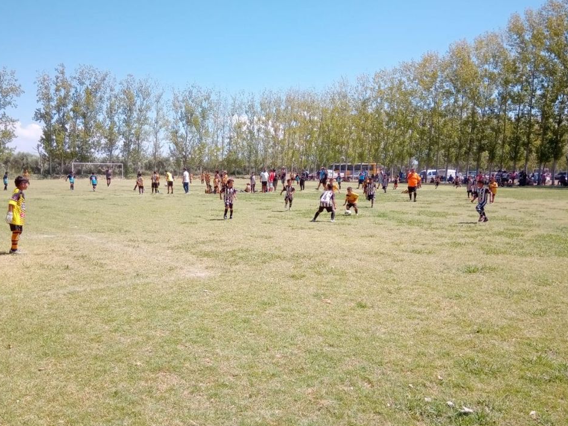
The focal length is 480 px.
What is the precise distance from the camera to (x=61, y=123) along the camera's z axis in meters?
74.6

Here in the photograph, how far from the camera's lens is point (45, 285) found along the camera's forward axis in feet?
26.0

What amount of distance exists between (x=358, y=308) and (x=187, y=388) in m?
3.23

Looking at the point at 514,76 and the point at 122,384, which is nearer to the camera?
the point at 122,384

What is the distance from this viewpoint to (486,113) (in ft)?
200

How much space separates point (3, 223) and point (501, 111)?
191ft

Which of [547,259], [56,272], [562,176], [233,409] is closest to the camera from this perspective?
[233,409]

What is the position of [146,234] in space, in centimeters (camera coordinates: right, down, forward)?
(-410, 64, 1408)

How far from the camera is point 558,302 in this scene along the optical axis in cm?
744

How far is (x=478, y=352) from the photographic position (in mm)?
5418

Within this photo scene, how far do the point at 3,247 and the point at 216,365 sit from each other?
8.95 metres

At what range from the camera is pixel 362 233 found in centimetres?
1496

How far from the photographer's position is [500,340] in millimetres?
5788

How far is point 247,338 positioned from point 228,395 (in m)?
1.40

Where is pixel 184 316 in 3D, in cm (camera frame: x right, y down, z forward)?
(-137, 142, 649)

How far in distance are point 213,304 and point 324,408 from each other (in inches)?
129

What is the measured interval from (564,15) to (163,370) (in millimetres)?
61622

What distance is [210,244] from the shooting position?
40.8 ft

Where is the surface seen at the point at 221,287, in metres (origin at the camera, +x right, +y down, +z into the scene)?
(-1.06, 1.27, 8.05)

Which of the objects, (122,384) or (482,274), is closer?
(122,384)

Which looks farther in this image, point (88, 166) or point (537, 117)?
point (88, 166)

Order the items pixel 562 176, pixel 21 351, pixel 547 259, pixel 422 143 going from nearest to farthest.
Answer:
pixel 21 351 → pixel 547 259 → pixel 562 176 → pixel 422 143

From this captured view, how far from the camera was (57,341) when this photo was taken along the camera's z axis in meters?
5.46
